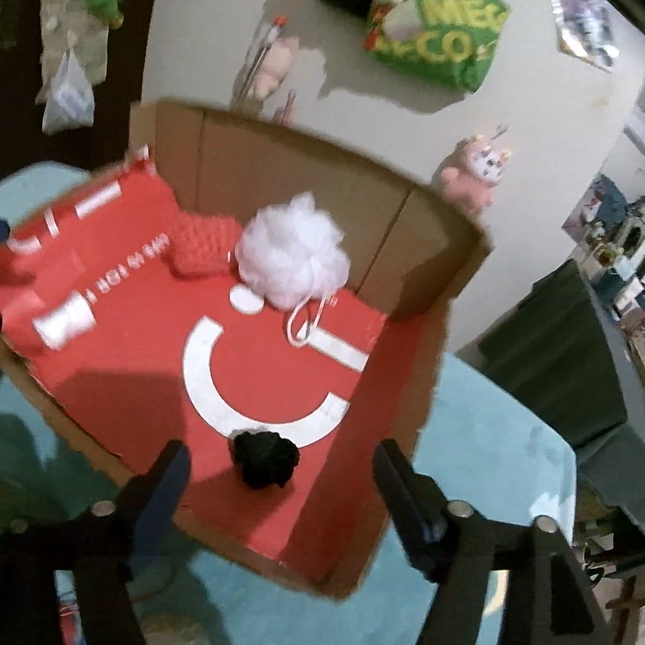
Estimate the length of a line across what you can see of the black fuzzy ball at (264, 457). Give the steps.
Physical span ≈ 3.5 cm
Opposite edges: (262, 430), (267, 487)
Apparent span = √((267 - 262)² + (487 - 430)²) = 57 px
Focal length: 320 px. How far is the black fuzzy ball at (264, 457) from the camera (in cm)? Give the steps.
Depth = focal length · physical span / apparent span = 320 · 3.5 / 57 = 19.6 cm
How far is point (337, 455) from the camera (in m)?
0.223
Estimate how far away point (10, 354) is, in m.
0.183
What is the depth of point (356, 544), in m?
0.146
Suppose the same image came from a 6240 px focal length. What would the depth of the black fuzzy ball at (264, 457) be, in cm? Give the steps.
Depth = focal length · physical span / apparent span = 6240 · 3.5 / 57 = 383.2 cm
